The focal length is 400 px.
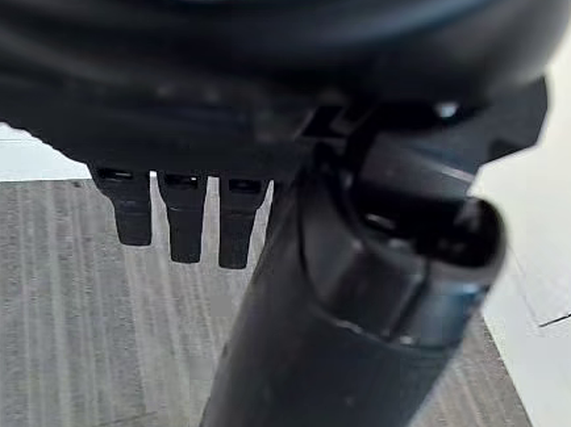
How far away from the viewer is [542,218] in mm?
711

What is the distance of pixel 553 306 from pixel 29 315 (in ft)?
2.793

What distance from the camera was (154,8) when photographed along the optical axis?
0.151 ft

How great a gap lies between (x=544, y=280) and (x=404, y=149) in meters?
0.786

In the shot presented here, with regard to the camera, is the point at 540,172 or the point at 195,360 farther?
the point at 540,172

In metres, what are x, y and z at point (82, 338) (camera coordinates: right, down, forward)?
(-0.315, 0.192, 0.571)

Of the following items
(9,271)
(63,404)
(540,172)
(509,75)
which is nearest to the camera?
(509,75)

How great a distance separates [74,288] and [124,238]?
22.21 inches

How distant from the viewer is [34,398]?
0.505 meters

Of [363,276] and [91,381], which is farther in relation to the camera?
[91,381]

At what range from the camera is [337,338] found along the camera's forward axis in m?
0.056

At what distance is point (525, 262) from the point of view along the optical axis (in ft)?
2.431

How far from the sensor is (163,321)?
2.057 ft

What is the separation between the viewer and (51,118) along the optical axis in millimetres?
61

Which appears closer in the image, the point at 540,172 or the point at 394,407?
the point at 394,407

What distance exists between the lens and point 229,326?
0.659 meters

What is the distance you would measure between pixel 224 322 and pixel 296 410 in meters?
0.626

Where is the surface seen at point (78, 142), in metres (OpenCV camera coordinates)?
(-0.036, -0.012, 0.068)

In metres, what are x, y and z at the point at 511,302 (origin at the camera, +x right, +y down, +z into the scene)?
(0.418, 0.170, 0.768)

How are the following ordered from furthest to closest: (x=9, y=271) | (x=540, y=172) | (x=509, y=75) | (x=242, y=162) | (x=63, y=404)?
(x=540, y=172) > (x=9, y=271) > (x=63, y=404) > (x=242, y=162) > (x=509, y=75)

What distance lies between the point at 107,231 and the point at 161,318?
0.611 feet

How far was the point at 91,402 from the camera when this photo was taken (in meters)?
0.527
